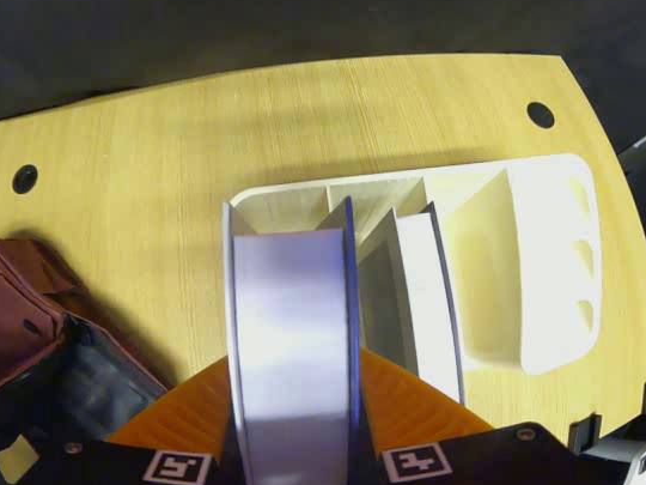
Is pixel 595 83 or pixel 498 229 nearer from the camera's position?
pixel 498 229

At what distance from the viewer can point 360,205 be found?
32.6 cm

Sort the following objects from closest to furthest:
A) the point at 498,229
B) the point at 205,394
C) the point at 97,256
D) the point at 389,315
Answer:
1. the point at 205,394
2. the point at 389,315
3. the point at 498,229
4. the point at 97,256

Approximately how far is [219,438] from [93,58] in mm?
477

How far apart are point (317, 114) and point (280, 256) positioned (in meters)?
0.446

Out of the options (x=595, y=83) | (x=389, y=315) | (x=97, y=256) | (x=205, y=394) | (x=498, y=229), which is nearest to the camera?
(x=205, y=394)

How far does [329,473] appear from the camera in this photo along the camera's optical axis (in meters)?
0.104

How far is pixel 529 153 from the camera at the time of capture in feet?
1.742

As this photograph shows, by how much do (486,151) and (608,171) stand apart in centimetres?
27.2

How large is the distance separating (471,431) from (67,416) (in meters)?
0.513

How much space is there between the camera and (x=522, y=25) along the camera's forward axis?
39.3 cm

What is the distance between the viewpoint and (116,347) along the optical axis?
13.88 inches

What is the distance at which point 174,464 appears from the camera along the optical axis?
0.071m

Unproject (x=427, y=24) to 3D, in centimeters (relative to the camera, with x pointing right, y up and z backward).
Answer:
(13.9, 29.9, -39.0)

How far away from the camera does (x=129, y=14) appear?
28.0 centimetres

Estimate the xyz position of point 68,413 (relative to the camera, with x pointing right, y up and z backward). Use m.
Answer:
(-0.321, -0.275, -0.376)

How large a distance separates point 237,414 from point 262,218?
236 millimetres

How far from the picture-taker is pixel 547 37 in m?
0.436

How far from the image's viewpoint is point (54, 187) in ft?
1.497

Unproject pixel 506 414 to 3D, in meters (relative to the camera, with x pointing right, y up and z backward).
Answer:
(0.263, -0.285, -0.448)

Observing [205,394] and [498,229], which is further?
[498,229]

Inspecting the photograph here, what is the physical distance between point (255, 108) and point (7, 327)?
47.3 cm
